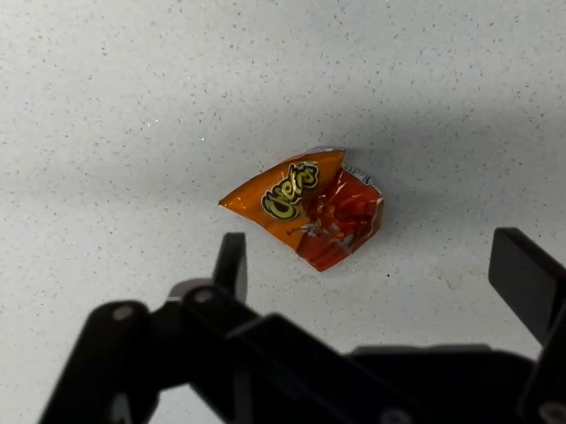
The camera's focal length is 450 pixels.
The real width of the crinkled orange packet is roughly 9.2 centimetres.
